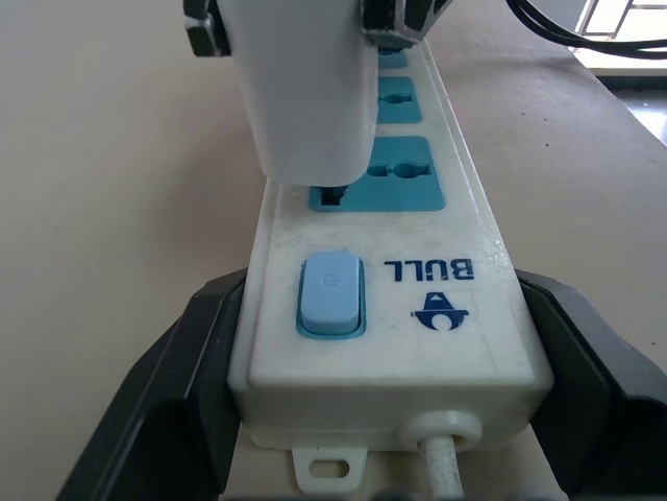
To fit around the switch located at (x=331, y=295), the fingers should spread 1.2 cm.
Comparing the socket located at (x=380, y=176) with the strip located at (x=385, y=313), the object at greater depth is the socket.
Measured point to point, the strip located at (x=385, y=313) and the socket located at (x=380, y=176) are 4.5 cm apart.
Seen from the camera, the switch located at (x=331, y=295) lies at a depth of 8.1 cm.
